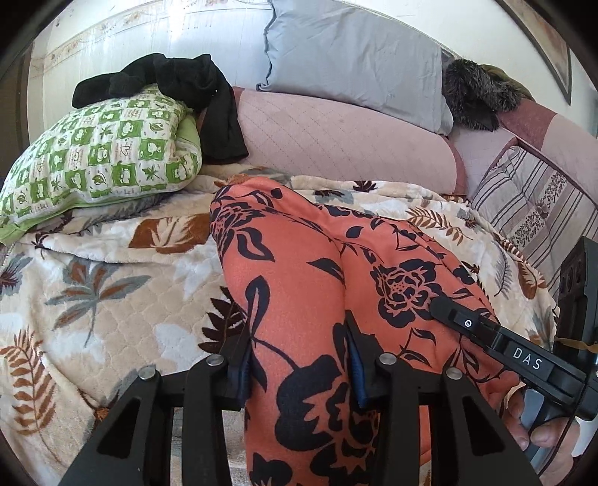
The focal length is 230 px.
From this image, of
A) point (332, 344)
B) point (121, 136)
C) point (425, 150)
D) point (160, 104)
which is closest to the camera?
point (332, 344)

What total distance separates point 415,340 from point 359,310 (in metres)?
0.045

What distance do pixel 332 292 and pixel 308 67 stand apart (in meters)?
0.592

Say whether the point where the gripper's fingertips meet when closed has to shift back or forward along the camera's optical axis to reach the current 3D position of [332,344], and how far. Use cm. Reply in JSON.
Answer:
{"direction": "back", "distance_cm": 4.3}

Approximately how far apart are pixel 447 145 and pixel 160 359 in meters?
0.843

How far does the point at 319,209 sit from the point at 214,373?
191 mm

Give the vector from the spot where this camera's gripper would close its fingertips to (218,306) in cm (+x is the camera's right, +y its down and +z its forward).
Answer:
(-8.5, 1.9, 10.1)

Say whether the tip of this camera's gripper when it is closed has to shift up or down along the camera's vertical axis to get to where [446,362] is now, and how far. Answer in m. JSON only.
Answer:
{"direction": "down", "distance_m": 0.038}

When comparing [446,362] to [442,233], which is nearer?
[446,362]

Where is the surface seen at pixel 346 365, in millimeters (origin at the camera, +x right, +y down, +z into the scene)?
(20, 45, 86)

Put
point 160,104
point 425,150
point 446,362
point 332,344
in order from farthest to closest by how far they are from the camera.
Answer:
point 425,150, point 160,104, point 446,362, point 332,344

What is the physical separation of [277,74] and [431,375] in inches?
24.70

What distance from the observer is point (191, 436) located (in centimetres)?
4.2

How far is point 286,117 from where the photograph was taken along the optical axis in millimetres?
421

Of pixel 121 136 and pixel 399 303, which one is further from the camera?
pixel 121 136

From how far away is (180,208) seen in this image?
13.53 inches

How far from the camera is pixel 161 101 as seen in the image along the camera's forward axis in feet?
0.994

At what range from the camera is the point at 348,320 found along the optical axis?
0.106 metres

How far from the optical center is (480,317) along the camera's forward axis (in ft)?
0.373

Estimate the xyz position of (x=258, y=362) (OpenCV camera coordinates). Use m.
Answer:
(-0.016, 0.041, 0.082)

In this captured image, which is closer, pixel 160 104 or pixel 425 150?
pixel 160 104

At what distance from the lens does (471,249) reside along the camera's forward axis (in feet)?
1.308

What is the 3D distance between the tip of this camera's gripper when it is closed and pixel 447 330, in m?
0.113

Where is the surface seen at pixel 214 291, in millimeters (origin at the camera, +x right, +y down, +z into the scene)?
(-94, 39, 245)

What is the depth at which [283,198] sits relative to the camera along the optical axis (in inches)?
8.38

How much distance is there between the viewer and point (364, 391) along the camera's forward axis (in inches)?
2.63

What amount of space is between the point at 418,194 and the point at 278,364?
1.902 feet
